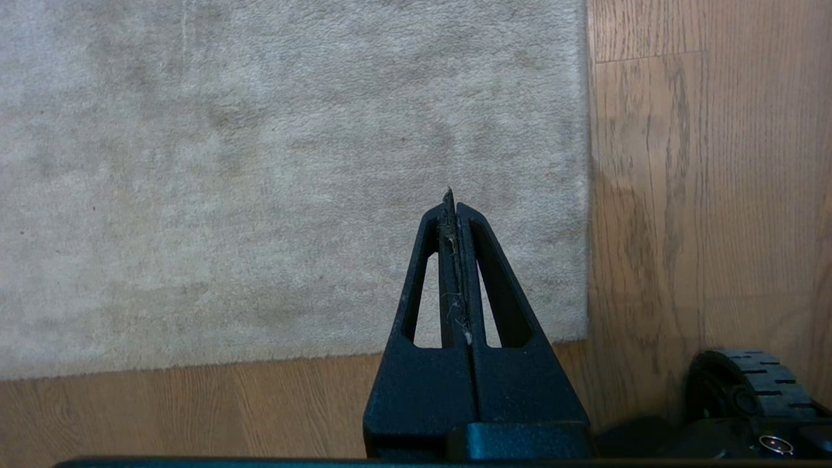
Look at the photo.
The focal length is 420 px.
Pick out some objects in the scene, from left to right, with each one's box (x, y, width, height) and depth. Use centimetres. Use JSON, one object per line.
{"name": "light gray rug", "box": [0, 0, 589, 379], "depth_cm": 53.8}
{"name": "black rubber wheel", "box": [684, 350, 132, 72], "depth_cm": 47.2}

